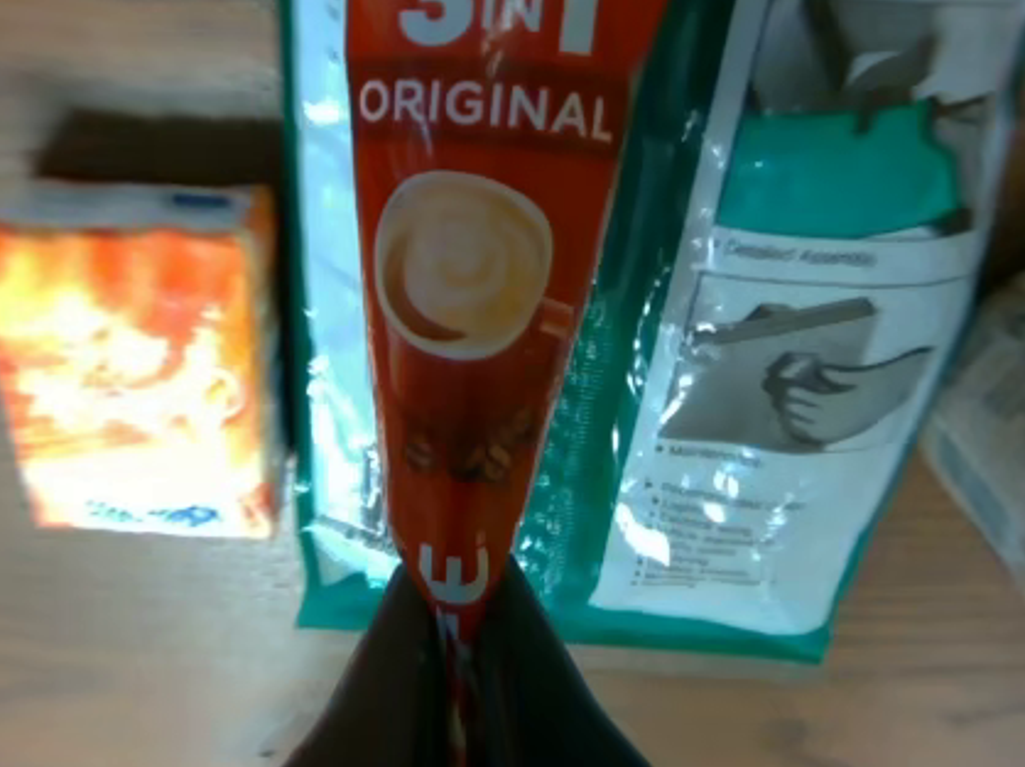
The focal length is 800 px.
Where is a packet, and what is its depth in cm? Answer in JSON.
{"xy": [820, 79], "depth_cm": 12.3}
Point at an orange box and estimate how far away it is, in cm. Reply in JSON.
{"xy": [116, 270], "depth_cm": 13.8}
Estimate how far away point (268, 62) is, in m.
0.147
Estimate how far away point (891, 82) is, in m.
0.123
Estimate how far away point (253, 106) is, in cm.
15.1
